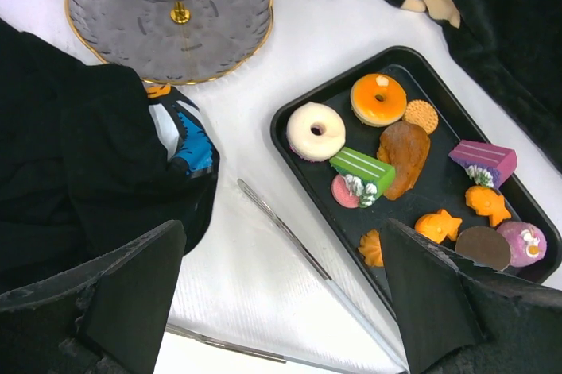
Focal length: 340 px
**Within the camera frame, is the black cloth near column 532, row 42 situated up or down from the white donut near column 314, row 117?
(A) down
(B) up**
B

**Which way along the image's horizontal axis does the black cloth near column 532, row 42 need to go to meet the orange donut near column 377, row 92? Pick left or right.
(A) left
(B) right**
A

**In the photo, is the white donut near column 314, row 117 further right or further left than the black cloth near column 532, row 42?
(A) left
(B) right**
A

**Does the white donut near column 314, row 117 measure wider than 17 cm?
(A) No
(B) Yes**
A

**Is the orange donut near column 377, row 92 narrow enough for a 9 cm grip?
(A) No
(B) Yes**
B

